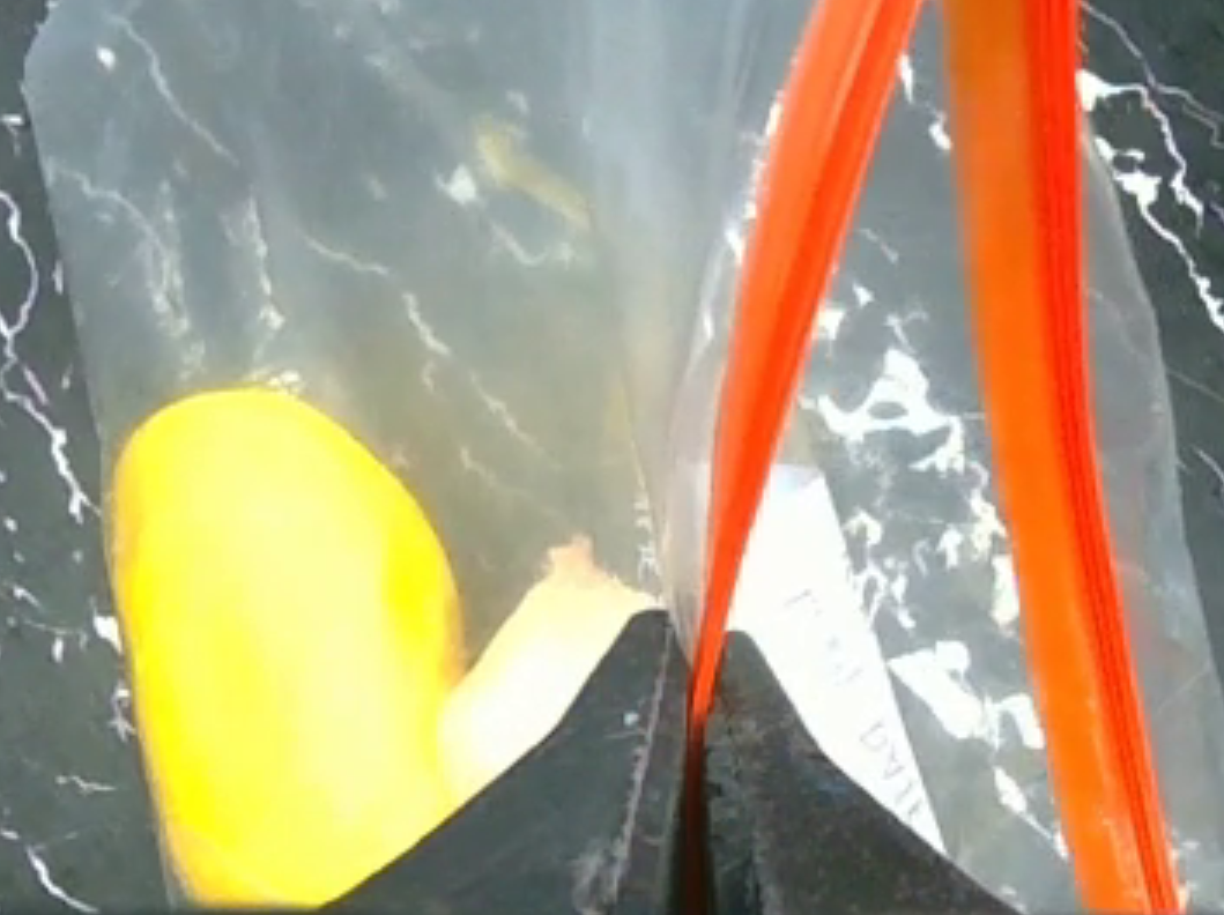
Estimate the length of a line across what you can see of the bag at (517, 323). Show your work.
Actual size ≈ 24.5 cm
Edge pixels: (89, 383), (1126, 240)
Size in the image = sqrt((1126 - 89)^2 + (383 - 240)^2) = 1047 px
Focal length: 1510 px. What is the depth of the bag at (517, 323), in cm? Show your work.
Depth = focal length * actual size / size in the image = 1510 * 24.5 / 1047 = 35.3 cm
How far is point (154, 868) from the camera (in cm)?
30.0
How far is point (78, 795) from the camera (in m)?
0.300
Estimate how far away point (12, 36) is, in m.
0.326
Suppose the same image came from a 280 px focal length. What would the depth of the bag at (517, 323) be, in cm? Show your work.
Depth = focal length * actual size / size in the image = 280 * 24.5 / 1047 = 6.6 cm
